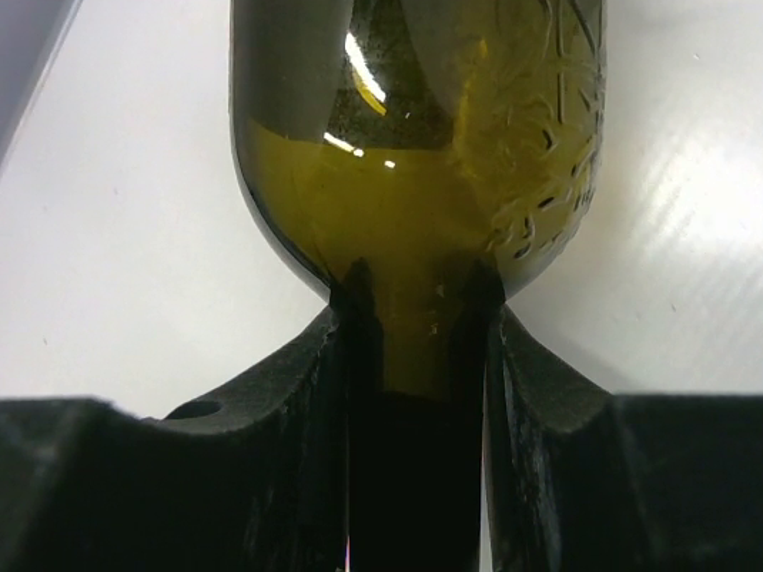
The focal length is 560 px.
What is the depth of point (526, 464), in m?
0.07
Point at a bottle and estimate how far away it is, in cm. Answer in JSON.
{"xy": [418, 66], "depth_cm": 8.9}
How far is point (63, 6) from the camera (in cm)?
29.8
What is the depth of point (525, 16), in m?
0.09
